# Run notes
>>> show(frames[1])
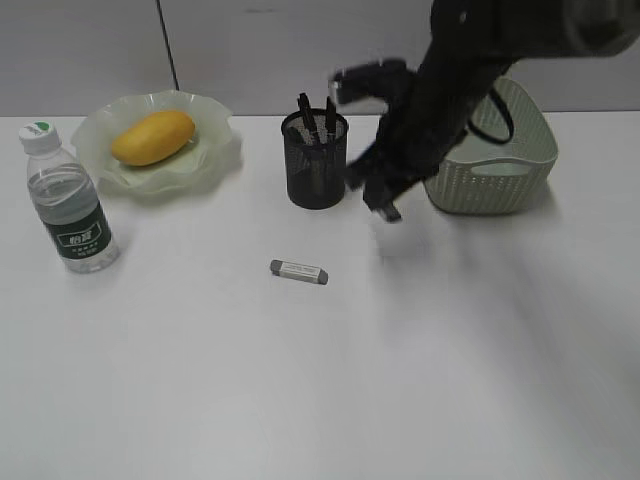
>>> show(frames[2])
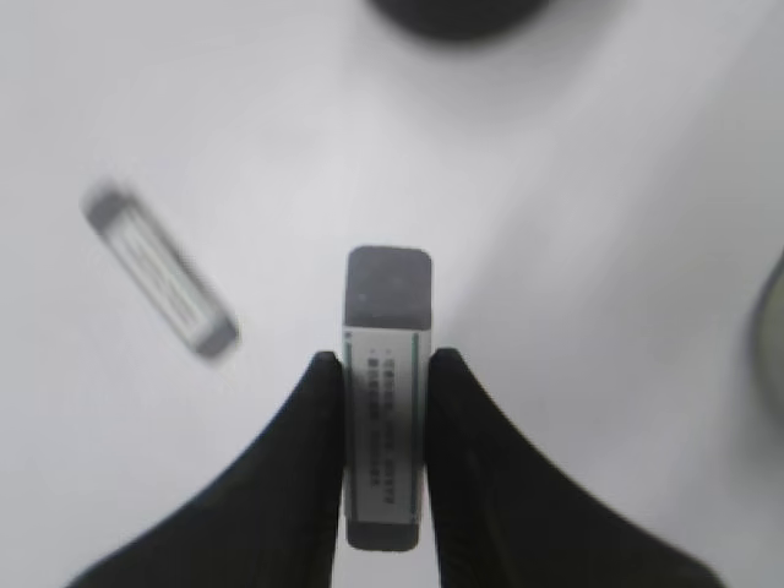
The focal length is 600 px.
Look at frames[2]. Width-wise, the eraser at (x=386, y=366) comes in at 0.6 inches.
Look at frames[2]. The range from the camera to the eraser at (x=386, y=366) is 4.1 inches.
